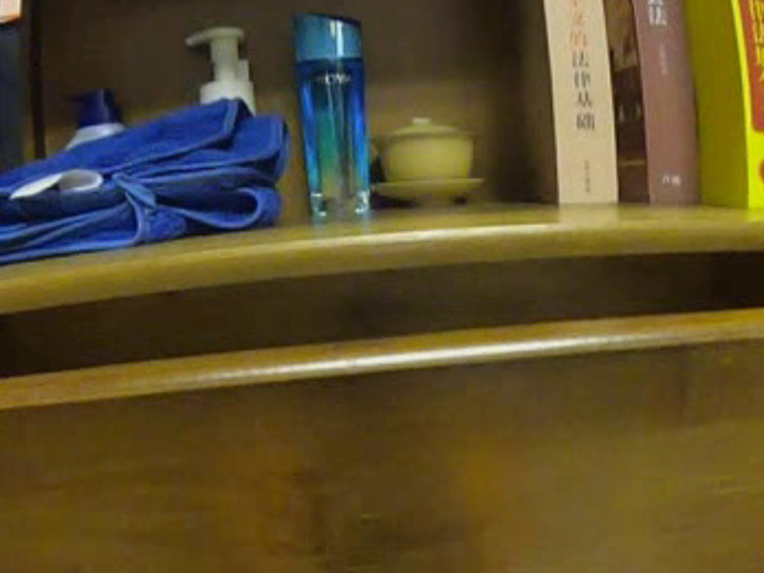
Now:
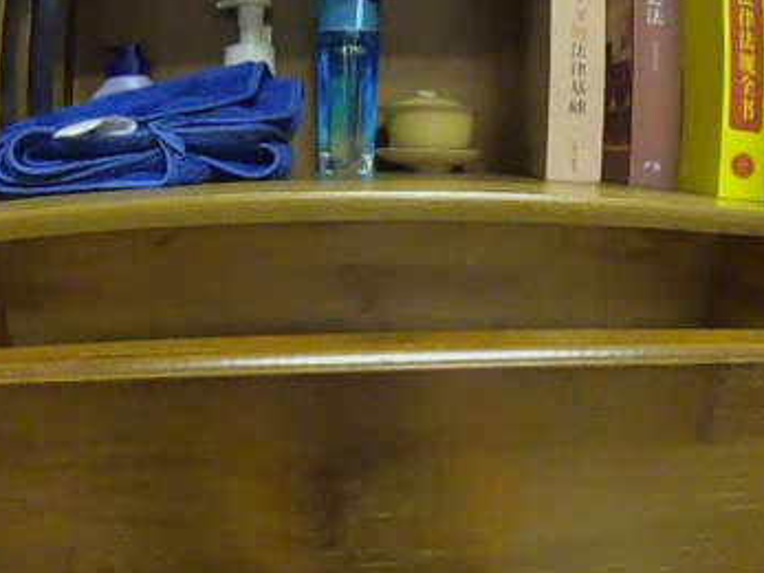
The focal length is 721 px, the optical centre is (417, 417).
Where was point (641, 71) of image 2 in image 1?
[650, 77]
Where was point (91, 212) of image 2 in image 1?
[58, 280]
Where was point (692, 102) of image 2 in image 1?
[708, 106]
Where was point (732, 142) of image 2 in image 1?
[757, 146]
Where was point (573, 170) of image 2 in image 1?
[587, 192]
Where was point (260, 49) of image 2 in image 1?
[237, 85]
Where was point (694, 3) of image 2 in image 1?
out of view
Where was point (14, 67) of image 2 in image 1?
out of view
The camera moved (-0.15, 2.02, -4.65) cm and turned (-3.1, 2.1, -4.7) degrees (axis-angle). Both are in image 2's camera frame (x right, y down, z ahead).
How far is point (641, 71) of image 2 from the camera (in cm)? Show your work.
Same point in image 1: (650, 77)
Lens distortion: too large to triangulate
Estimated depth ≈ 45.9 cm
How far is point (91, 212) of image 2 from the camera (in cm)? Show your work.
Same point in image 1: (58, 280)
Lens distortion: too large to triangulate
Estimated depth ≈ 28.1 cm
